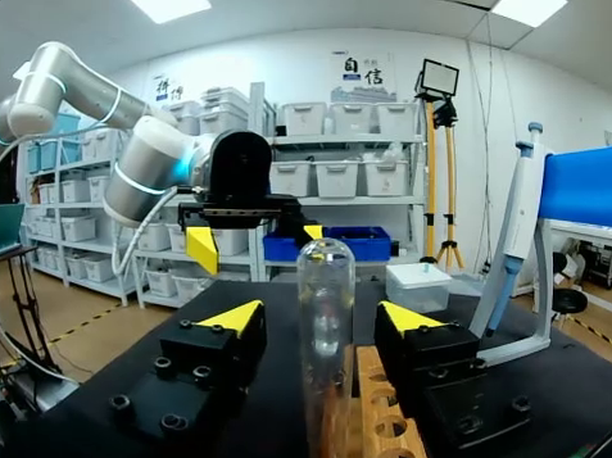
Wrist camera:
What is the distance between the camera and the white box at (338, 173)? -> about 67 in
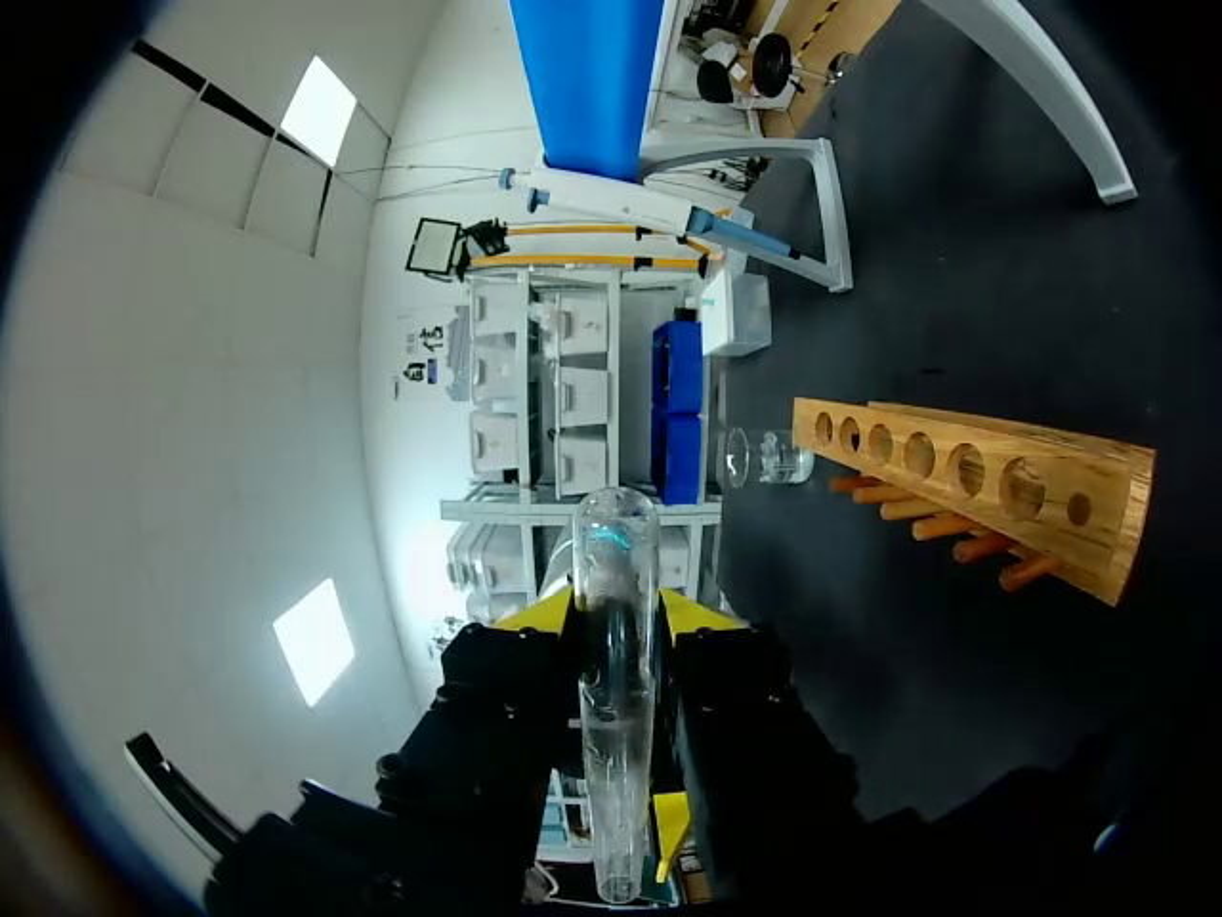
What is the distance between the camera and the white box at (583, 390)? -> about 69 in
